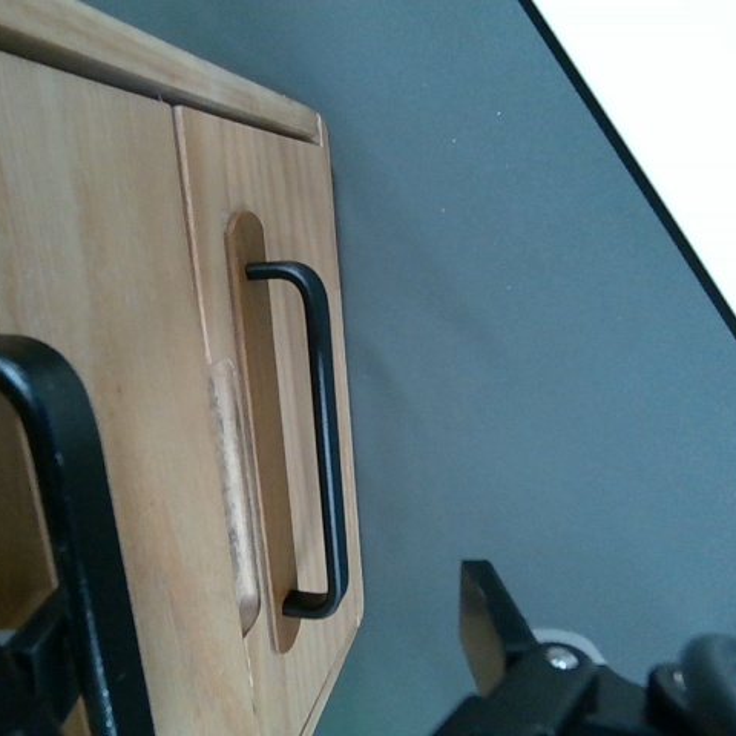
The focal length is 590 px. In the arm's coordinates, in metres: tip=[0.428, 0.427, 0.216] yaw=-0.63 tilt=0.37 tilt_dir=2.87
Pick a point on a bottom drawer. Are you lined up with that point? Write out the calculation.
Bottom drawer: pixel (273, 175)
Spot straight below the gripper: (432, 361)
Offset right in the picture ≈ -0.065 m
Offset up in the picture ≈ 0.109 m
Picture right, in the arm's axes = (cos(yaw), sin(yaw)) = (cos(-0.63), sin(-0.63)) = (0.808, -0.589)
Picture up, in the arm's axes = (-sin(yaw), cos(yaw)) = (0.589, 0.808)
Move = offset right * picture right + offset up * picture up = -0.065 * (0.808, -0.589) + 0.109 * (0.589, 0.808) = (0.012, 0.126) m
New position = tip + move = (0.428, 0.427) + (0.012, 0.126) = (0.440, 0.553) m
Distance to move = sqrt(0.012^2 + 0.126^2) = 0.127 m
Lined up (within 0.02 m)? 0.127 >= 0.02, so no
